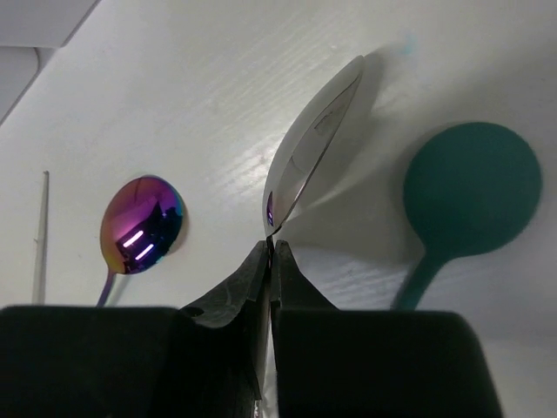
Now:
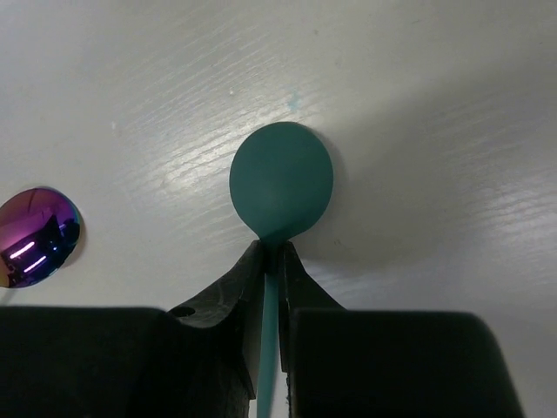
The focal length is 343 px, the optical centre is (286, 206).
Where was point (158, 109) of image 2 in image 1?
[254, 79]
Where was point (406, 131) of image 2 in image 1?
out of view
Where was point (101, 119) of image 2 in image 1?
[197, 99]
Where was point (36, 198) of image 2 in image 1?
[141, 187]
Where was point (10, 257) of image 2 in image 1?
[124, 245]
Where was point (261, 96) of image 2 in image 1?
[368, 45]
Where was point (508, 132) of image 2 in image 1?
out of view
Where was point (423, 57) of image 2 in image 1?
out of view
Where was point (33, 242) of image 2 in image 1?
[142, 231]
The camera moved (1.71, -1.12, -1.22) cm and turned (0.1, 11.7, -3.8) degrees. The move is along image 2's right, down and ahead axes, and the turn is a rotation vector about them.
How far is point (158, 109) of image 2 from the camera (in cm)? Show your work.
Same point in image 1: (254, 79)
Lens distortion: small
With the camera's turn undone = (254, 79) rotated by (-0.1, -11.7, 3.8) degrees = (190, 70)
Disparity in y = 70 - 109 = -39 px
Pixels from centre = 70 - 206 = -136 px
Depth = (focal length * move down - pixels from centre * move ahead) / disparity = (343 * (-1.12) - (-136) * (-1.22)) / (-39) = (-384.16 - 165.92) / (-39) = -550.08 / (-39) = 14.1 cm
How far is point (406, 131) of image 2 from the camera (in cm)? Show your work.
Same point in image 1: out of view, so can't triangulate
Estimated depth: about 12.7 cm
